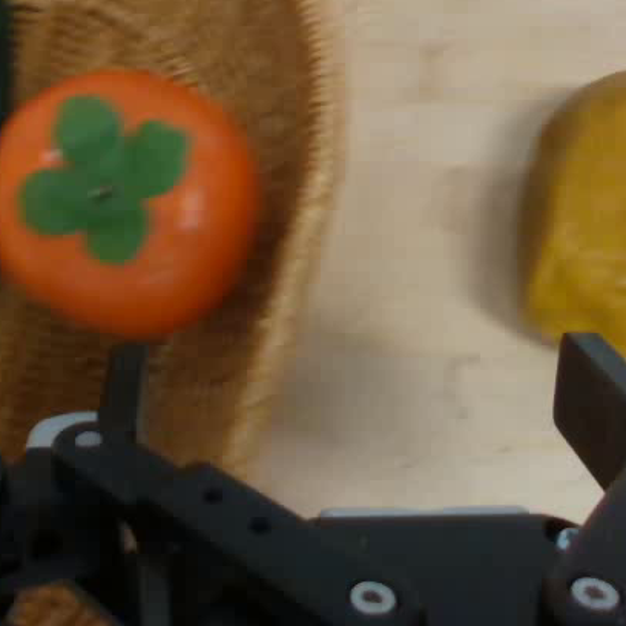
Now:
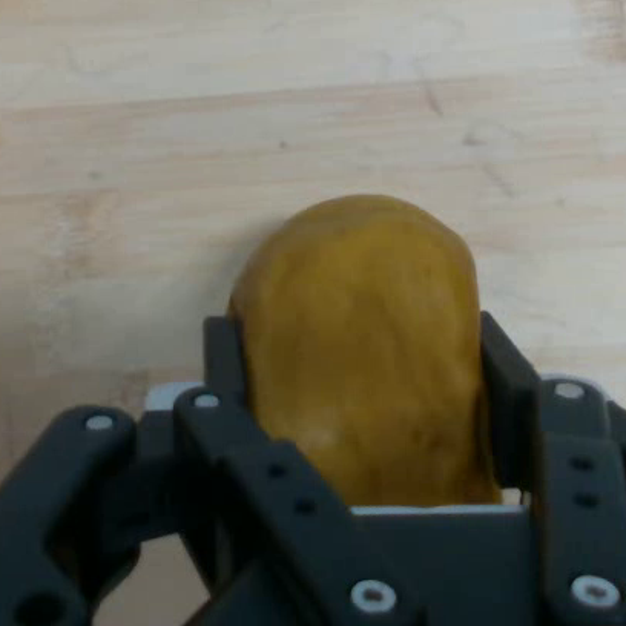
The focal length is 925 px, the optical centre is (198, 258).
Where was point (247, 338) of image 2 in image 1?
[572, 147]
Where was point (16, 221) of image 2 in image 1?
[389, 74]
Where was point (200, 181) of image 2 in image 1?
[521, 61]
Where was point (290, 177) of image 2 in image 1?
[587, 65]
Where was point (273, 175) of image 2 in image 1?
[575, 63]
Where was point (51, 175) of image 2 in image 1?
[416, 46]
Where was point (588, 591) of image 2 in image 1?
on the gripper
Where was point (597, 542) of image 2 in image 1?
on the gripper
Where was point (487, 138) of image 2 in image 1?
out of view
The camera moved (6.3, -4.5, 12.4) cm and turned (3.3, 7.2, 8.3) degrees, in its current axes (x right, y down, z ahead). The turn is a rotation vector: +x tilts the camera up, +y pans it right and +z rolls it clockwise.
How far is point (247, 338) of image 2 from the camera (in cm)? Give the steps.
Same point in image 1: (572, 147)
Lens distortion: small
Without the rotation = (572, 147) rotated by (-3.3, -7.2, -8.3) degrees = (426, 162)
Shift in x = 426 − 247 = 179 px
Pixels from centre = 426 − 198 = 228 px
Depth = (focal length × move right − pixels from centre × move ahead) / shift = (925 × 6.3 − 228 × 12.4) / 179 = (5827.5 − 2827.2) / 179 = 3000.3 / 179 = 16.8 cm
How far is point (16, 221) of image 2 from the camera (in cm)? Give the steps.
Same point in image 1: (389, 74)
Lens distortion: small
Without the rotation = (389, 74) rotated by (-3.3, -7.2, -8.3) degrees = (245, 115)
Shift in x = 245 − 16 = 229 px
Pixels from centre = 245 − 198 = 47 px
Depth = (focal length × move right − pixels from centre × move ahead) / shift = (925 × 6.3 − 47 × 12.4) / 229 = (5827.5 − 582.8) / 229 = 5244.7 / 229 = 22.9 cm
